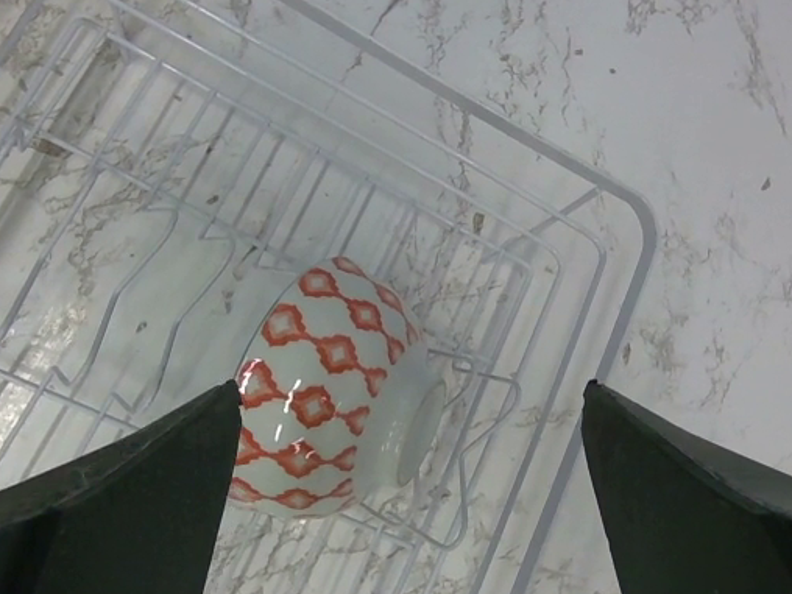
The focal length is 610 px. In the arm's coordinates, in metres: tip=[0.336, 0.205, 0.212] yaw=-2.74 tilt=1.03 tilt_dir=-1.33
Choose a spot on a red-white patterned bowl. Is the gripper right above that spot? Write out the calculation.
Red-white patterned bowl: at (342, 388)
Where the gripper would land: (357, 402)
Gap right in the image ≈ -0.006 m
Gap up in the image ≈ 0.005 m
Image right, in the arm's axes = (cos(yaw), sin(yaw)) = (cos(-2.74), sin(-2.74)) = (-0.920, -0.391)
Image up, in the arm's axes = (-sin(yaw), cos(yaw)) = (0.391, -0.920)
Move = gap right × image right + gap up × image up = -0.006 × (-0.920, -0.391) + 0.005 × (0.391, -0.920) = (0.007, -0.002) m
New position = tip + move = (0.336, 0.205) + (0.007, -0.002) = (0.343, 0.203) m
Distance to move = √(0.007² + (-0.002)²) = 0.007 m
Lined up (within 0.02 m)? 0.007 < 0.02, so yes
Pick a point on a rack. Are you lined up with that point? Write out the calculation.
Rack: at (150, 155)
Where the gripper would land: (357, 402)
Gap right in the image ≈ -0.095 m
Gap up in the image ≈ 0.133 m
Image right, in the arm's axes = (cos(yaw), sin(yaw)) = (cos(-2.74), sin(-2.74)) = (-0.920, -0.391)
Image up, in the arm's axes = (-sin(yaw), cos(yaw)) = (0.391, -0.920)
Move = gap right × image right + gap up × image up = -0.095 × (-0.920, -0.391) + 0.133 × (0.391, -0.920) = (0.139, -0.085) m
New position = tip + move = (0.336, 0.205) + (0.139, -0.085) = (0.475, 0.120) m
Distance to move = √(0.139² + (-0.085)²) = 0.163 m
Lined up (within 0.02 m)? 0.163 ≥ 0.02, so no
